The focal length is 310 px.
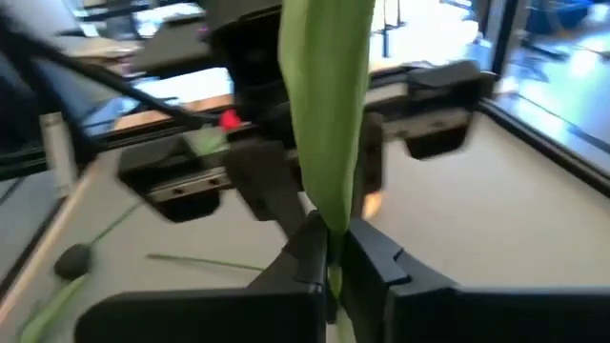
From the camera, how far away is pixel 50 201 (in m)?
0.53

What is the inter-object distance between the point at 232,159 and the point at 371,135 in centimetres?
6.0

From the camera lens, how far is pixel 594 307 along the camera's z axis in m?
0.04

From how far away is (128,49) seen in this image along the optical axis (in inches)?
84.86

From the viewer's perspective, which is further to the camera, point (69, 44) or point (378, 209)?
point (69, 44)

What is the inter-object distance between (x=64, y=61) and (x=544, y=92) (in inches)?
108.46

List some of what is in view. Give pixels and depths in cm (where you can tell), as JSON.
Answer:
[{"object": "stem", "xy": [332, 272]}, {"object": "leaf", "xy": [324, 113], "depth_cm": 7.6}]

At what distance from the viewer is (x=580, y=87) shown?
7.279 feet

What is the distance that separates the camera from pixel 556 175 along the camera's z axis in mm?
400

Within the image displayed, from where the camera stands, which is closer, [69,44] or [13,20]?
[13,20]

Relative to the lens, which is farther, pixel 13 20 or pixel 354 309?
pixel 13 20

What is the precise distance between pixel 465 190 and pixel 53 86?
690 mm

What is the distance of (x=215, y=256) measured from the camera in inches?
14.92

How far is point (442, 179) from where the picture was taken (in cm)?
42.6

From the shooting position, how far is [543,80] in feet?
7.78

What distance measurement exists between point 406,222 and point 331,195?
0.32m

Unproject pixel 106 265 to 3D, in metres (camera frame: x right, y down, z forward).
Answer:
(-0.265, 0.121, 0.396)

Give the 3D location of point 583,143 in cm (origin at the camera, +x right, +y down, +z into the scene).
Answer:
(156.7, -16.4, 176.7)
